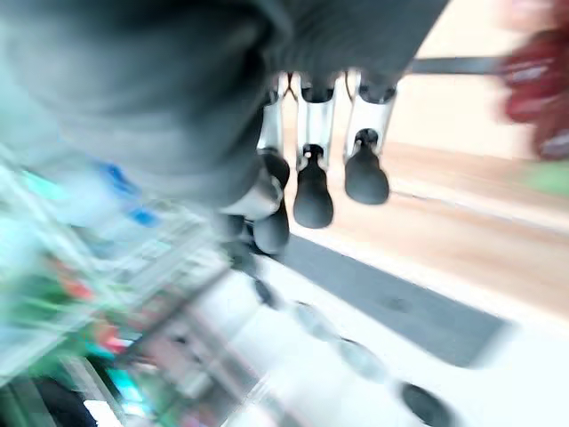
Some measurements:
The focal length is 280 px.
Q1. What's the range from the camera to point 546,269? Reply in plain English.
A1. The z-distance from the camera to point 546,269 is 18.1 centimeters.

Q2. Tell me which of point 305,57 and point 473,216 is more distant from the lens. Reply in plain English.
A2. In terms of distance to the camera, between point 305,57 and point 473,216 the larger belongs to point 473,216.

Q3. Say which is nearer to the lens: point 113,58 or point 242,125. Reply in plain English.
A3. When point 113,58 and point 242,125 are compared by distance to the camera, the closer is point 113,58.

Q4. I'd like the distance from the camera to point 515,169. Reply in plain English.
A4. Point 515,169 is at a depth of 21.2 centimeters.

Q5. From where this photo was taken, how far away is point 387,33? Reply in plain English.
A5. Relative to the camera, point 387,33 sits at a depth of 6.7 centimeters.

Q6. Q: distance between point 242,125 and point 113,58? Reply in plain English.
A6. In the real scene, point 242,125 and point 113,58 are separated by 2.8 centimeters, point to point.

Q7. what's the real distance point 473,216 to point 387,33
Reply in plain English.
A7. A string stretched from point 473,216 to point 387,33 would measure 19.9 centimeters.

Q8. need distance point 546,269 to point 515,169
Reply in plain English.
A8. The estimated distance from point 515,169 to point 546,269 is 7.7 centimeters.

